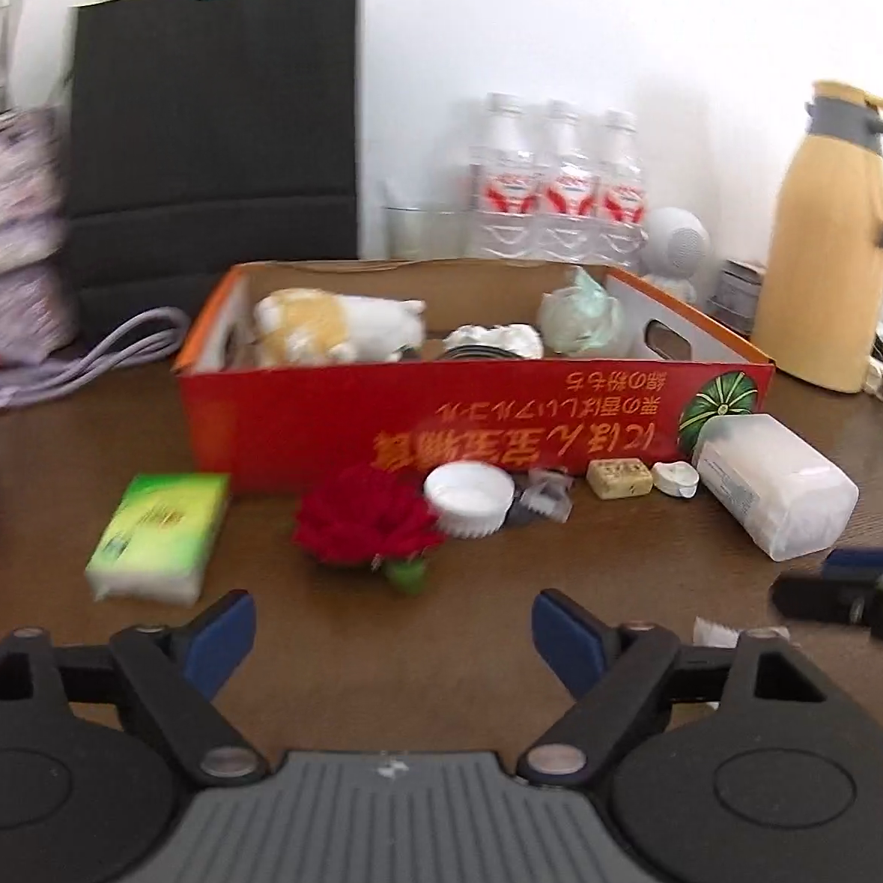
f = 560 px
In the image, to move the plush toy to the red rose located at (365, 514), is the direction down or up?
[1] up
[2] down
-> [2] down
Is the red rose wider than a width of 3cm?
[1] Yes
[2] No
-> [1] Yes
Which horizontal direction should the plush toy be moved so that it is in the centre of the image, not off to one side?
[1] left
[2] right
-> [2] right
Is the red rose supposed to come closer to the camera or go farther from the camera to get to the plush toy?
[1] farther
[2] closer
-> [1] farther
